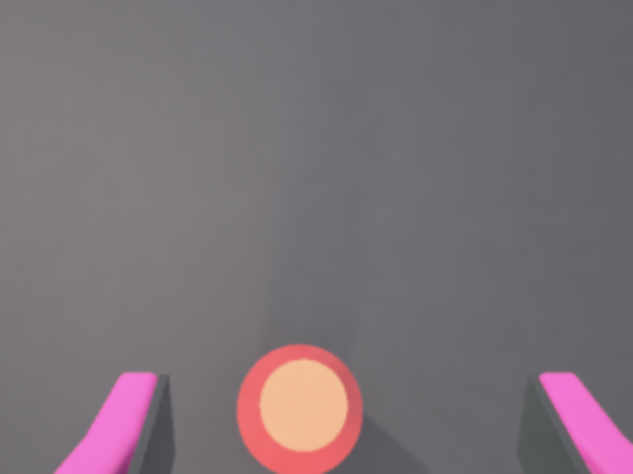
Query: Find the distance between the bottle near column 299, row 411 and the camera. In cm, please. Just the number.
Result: 22.9
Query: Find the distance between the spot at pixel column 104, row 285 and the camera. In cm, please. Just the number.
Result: 37.9
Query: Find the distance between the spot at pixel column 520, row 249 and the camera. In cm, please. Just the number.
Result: 39.8
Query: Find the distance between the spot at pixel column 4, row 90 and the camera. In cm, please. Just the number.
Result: 41.0
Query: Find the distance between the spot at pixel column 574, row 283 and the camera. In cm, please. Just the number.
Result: 39.4
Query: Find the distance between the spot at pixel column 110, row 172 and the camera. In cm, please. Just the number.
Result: 39.8
